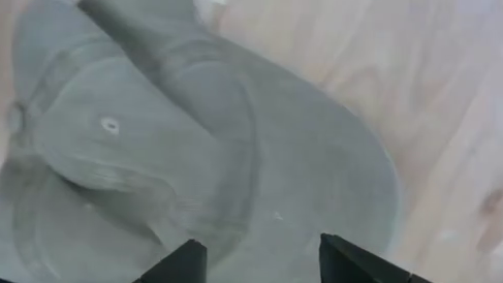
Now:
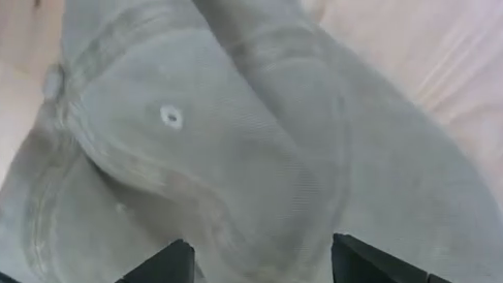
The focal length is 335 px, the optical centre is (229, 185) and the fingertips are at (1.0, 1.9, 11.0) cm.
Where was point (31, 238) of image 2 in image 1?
[22, 243]
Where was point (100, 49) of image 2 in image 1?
[47, 84]
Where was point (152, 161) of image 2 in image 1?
[107, 164]
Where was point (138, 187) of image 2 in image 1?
[100, 187]
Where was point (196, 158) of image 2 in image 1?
[137, 153]
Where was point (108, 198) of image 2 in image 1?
[78, 201]
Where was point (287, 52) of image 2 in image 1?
[189, 60]
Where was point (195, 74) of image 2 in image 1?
[120, 91]
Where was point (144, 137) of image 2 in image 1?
[96, 147]
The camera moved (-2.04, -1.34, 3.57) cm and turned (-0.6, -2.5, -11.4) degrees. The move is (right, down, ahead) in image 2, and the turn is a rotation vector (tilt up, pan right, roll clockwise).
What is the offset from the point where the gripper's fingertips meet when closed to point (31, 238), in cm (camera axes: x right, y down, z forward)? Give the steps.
In image 1: (22, 243)
Lens distortion: small
Corrected for the turn = (22, 243) rotated by (0.6, 2.5, 11.4) degrees = (35, 198)
Disparity in y = 198 - 238 = -40 px
Pixels from centre = 198 - 185 = 13 px
Depth = (focal length · move down - pixels from centre · move ahead) / disparity = (335 · (-1.34) - 13 · 3.57) / (-40) = (-448.9 - 46.41) / (-40) = -495.31 / (-40) = 12.4 cm
Right of the camera = (x - centre x) · depth / focal length = (31 - 229) · 12.4 / 335 = -7.3 cm
Down from the camera = (y - centre y) · depth / focal length = (238 - 185) · 12.4 / 335 = 2.0 cm
From the fingertips = (right, down, depth) - fingertips = (-7.3, 2.0, 12.4) - (1.0, 1.9, 11.0) = (-8.3, 0.1, 1.4) cm
If I closed now, would that point be between the fingertips? no
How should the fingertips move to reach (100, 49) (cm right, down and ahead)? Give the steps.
In image 1: (47, 84)
Lens distortion: small, but the shift is too small to rely on once the turn is undone
Depth ≈ 11.9 cm
Right of the camera = (x - centre x) · depth / focal length = (100 - 229) · 11.9 / 335 = -4.6 cm
Down from the camera = (y - centre y) · depth / focal length = (49 - 185) · 11.9 / 335 = -4.8 cm
From the fingertips = (right, down, depth) - fingertips = (-4.6, -4.8, 11.9) - (1.0, 1.9, 11.0) = (-5.6, -6.7, 0.9) cm
If I closed now, would that point be between the fingertips? no
